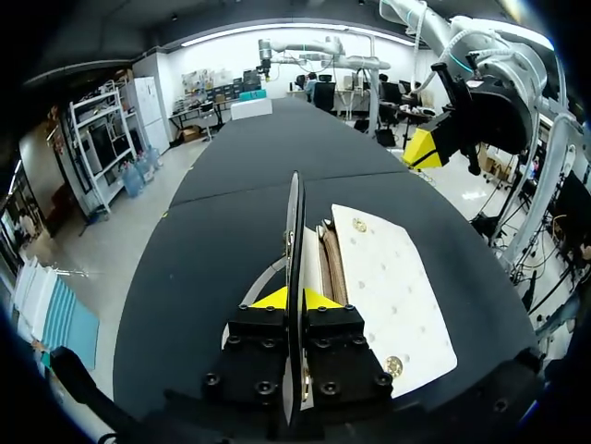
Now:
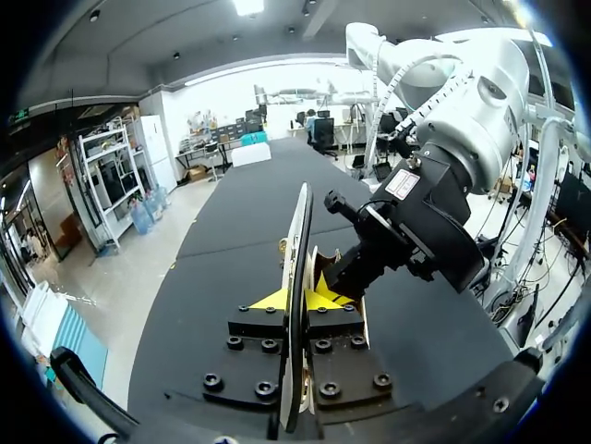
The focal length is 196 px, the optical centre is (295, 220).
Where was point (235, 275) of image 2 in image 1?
[237, 222]
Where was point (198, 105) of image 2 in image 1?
[194, 66]
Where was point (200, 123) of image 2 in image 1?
[196, 83]
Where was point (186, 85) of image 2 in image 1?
[182, 46]
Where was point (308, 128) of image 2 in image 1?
[308, 91]
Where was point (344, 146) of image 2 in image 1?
[343, 112]
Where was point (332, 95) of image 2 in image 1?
[340, 57]
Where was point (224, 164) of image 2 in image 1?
[219, 124]
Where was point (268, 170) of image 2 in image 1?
[268, 124]
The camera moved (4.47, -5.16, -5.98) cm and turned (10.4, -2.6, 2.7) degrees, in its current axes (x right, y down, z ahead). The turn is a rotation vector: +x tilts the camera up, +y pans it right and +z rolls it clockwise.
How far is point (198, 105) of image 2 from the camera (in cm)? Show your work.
Same point in image 1: (194, 66)
Lens distortion: too large to triangulate
Depth ≈ 435.9 cm
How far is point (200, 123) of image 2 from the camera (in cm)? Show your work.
Same point in image 1: (196, 83)
Lens distortion: too large to triangulate
Depth ≈ 459.0 cm
